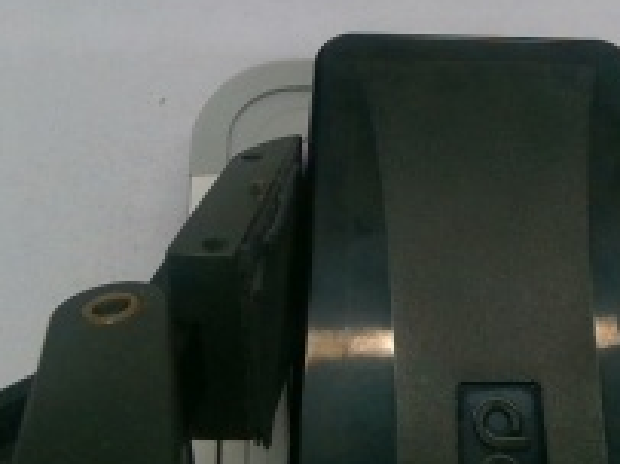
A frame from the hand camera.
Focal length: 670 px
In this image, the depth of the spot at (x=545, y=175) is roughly 86 millimeters.
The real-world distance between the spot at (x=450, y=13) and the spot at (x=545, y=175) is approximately 77 millimeters.
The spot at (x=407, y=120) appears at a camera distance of 92 millimeters.
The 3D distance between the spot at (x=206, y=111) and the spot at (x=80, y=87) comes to 37 millimeters.
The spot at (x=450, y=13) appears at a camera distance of 150 millimeters.
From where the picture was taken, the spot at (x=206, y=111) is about 129 millimeters away.
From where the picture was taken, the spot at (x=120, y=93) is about 148 millimeters away.
